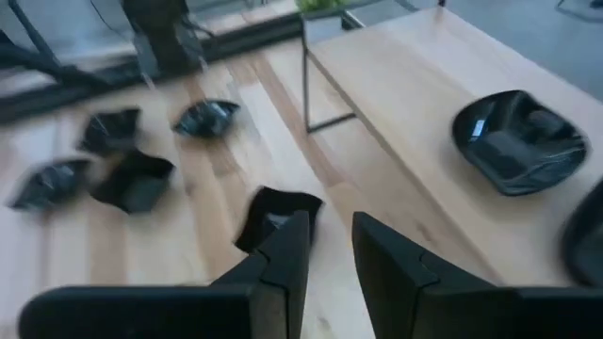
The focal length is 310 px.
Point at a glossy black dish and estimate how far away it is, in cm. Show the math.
Location: (524, 146)
Opposite edges: (477, 101), (560, 181)
Apparent size = √((560 − 477)² + (181 − 101)²) = 115 px
Physical size ≈ 8.4 cm
Depth = focal length × physical size ÷ apparent size = 310 × 8.4 ÷ 115 = 22.6 cm
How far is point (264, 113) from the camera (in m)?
0.516
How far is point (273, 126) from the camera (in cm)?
49.5
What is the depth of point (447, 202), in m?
0.226
